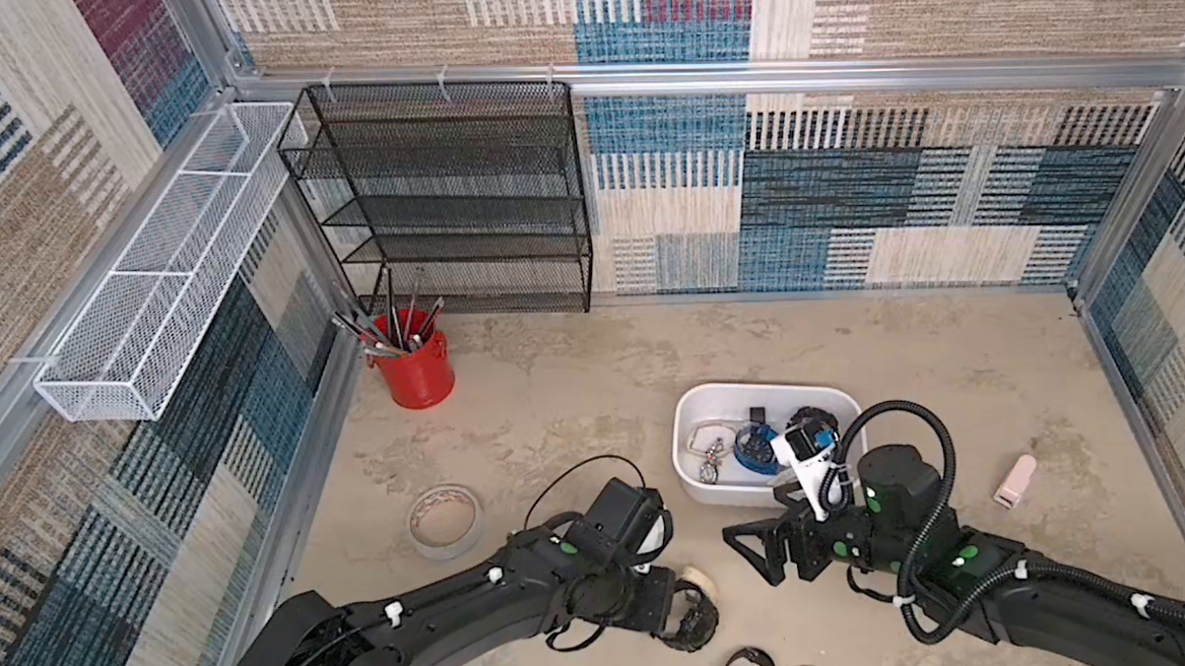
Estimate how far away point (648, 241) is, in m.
1.189
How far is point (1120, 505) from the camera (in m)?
1.000
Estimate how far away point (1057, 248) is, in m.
1.217
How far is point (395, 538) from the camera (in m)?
0.970
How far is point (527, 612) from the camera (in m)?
0.586
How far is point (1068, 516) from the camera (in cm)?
98.7
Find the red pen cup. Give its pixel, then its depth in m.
(420, 377), 1.096 m
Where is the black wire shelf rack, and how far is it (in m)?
(498, 215), 1.155 m
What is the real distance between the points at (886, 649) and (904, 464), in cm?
32.0
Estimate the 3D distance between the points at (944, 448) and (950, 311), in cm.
60.4
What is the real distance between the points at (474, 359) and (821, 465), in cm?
63.0
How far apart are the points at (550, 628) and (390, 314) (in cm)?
60.4
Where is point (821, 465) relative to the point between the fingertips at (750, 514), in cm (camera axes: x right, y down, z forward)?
6.1, -6.4, -9.2
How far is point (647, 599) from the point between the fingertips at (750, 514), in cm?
14.2
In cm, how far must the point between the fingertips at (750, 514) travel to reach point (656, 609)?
14.2
